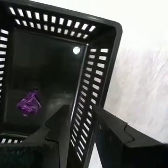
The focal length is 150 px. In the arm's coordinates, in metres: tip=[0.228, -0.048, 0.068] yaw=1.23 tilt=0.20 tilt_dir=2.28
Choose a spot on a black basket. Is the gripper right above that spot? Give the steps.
Black basket: at (43, 70)
Going straight down, the gripper lands at: (70, 91)
Error right in the image ≈ -0.030 m
Error up in the image ≈ 0.025 m
Image right, in the arm's axes = (cos(yaw), sin(yaw)) = (cos(1.23), sin(1.23)) = (0.334, 0.942)
Image up, in the arm's axes = (-sin(yaw), cos(yaw)) = (-0.942, 0.334)
Move = error right × image right + error up × image up = -0.030 × (0.334, 0.942) + 0.025 × (-0.942, 0.334) = (-0.034, -0.020) m
Goal = tip + move = (0.228, -0.048) + (-0.034, -0.020) = (0.194, -0.068) m
Length of the move = √((-0.034)² + (-0.020)²) = 0.039 m
Lined up (within 0.02 m)? 0.039 ≥ 0.02, so no
